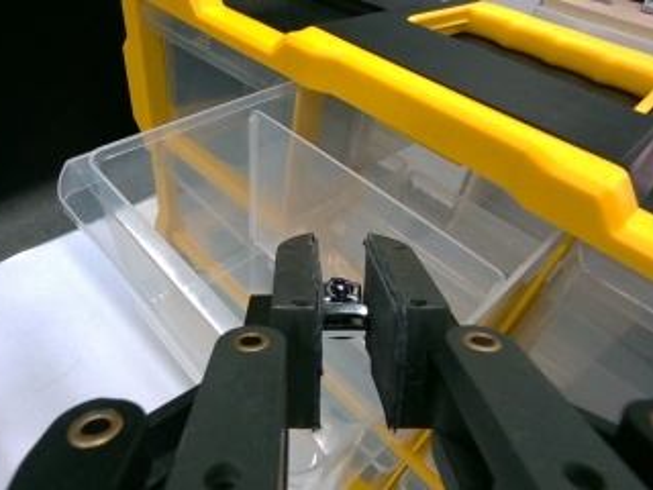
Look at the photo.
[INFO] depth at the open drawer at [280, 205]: 19.3cm.
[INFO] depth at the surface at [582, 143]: 13.9cm.
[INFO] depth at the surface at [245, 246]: 22.7cm.
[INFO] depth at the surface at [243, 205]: 20.8cm.
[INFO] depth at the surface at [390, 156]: 19.3cm.
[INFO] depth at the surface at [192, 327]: 10.4cm.
